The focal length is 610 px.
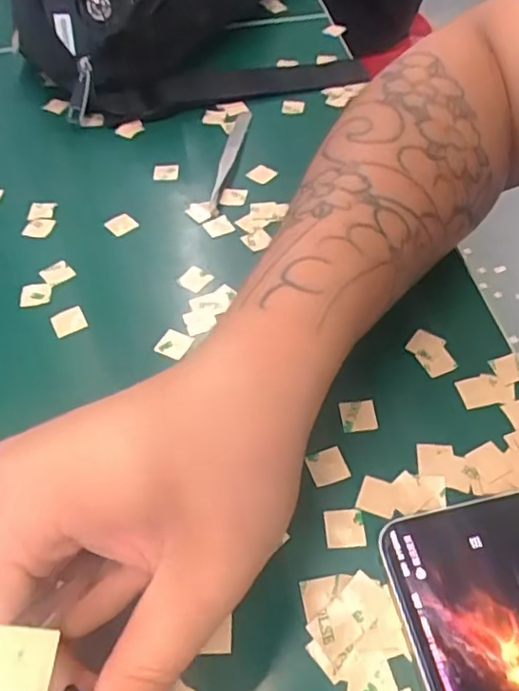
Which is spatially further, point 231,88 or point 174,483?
point 231,88

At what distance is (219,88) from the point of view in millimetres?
443

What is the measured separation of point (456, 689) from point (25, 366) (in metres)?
0.227

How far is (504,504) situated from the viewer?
0.234 metres

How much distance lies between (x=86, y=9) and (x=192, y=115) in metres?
0.099

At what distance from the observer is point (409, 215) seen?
0.822 feet

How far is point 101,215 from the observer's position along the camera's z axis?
0.371 m

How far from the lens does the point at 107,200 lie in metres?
0.378

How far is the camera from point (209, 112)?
43.5 centimetres

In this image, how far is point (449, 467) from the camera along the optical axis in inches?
9.95

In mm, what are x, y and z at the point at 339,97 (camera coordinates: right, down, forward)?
(59, -182, 446)

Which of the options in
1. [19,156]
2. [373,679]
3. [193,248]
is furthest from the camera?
[19,156]

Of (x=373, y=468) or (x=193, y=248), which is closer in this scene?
(x=373, y=468)

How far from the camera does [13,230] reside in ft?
1.222

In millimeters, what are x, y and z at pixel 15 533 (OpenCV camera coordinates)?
(-58, 45, 149)

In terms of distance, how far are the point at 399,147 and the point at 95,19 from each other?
28.3 cm

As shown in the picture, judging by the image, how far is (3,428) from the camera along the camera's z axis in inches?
11.08

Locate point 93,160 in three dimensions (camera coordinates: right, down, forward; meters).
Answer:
(-0.111, -0.124, 0.416)

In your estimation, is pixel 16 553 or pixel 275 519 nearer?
pixel 16 553

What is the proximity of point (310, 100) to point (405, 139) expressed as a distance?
0.667 ft

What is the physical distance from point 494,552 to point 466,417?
0.213 feet

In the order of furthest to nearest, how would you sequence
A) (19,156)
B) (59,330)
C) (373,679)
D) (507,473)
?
1. (19,156)
2. (59,330)
3. (507,473)
4. (373,679)

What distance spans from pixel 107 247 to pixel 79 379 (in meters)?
0.092
